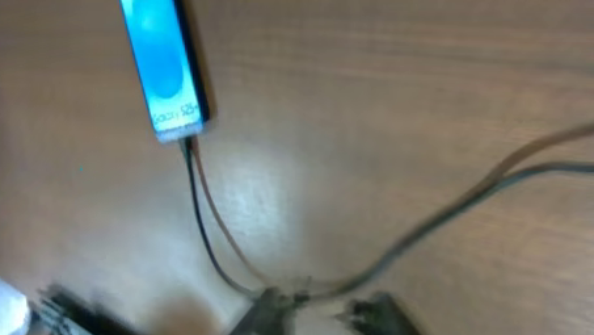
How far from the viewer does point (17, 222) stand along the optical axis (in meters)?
0.702

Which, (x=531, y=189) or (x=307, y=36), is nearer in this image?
(x=531, y=189)

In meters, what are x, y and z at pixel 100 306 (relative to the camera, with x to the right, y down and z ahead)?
(-0.256, 0.182, 0.584)

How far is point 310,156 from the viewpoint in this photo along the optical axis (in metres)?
0.311

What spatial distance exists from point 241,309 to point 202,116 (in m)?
0.179

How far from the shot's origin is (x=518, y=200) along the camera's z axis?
228mm

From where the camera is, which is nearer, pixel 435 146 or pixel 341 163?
pixel 435 146

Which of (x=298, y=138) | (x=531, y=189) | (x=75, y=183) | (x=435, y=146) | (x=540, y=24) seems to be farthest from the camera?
(x=75, y=183)

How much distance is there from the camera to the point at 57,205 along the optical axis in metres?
0.595

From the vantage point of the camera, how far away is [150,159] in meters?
0.436

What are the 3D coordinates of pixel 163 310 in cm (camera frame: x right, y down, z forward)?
(-14.6, 15.7, 48.7)

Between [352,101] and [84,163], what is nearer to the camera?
[352,101]

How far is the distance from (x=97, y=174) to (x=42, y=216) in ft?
0.633

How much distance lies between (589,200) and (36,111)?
61.3cm

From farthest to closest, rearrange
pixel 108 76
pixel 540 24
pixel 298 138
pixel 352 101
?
1. pixel 108 76
2. pixel 298 138
3. pixel 352 101
4. pixel 540 24

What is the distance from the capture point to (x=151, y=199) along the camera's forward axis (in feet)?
1.477

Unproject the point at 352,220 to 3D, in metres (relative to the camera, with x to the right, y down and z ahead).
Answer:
(0.040, 0.037, 0.301)

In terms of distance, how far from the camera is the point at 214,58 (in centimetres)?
34.9

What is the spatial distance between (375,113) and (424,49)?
0.166 feet

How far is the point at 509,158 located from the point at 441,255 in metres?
0.076

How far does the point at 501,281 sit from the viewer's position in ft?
0.802

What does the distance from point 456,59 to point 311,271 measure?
0.192 m

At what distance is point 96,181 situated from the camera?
51.4 centimetres
